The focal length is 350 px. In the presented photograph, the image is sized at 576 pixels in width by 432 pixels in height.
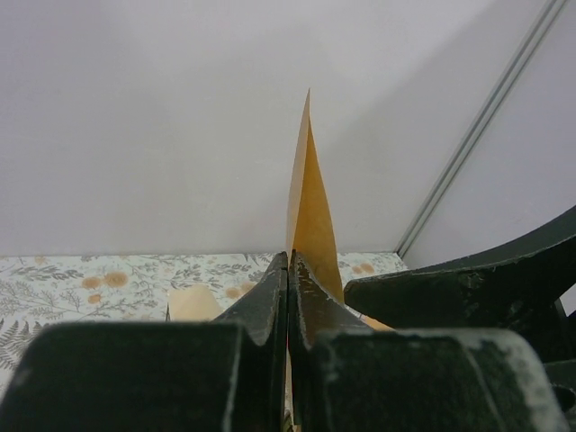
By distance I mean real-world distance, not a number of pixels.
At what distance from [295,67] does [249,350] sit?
647 mm

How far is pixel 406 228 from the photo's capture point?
1.057 m

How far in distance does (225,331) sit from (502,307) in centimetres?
15.5

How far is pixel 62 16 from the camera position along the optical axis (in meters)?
0.455

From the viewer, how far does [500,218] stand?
2.808 ft

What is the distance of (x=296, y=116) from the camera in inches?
26.93

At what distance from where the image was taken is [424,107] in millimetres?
801

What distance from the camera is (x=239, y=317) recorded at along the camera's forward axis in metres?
0.083

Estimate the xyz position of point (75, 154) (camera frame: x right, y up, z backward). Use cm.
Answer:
(-35.1, 10.1, -56.2)

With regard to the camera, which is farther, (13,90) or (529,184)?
(529,184)

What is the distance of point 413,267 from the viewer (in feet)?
3.518

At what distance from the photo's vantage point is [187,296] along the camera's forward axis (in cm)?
52.2

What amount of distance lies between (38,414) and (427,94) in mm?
866

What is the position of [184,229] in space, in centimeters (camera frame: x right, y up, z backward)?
(-22.7, -2.5, -73.7)

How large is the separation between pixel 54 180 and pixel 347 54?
1.815 ft

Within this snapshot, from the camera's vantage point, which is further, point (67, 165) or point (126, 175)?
point (126, 175)

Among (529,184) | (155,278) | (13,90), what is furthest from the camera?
(529,184)
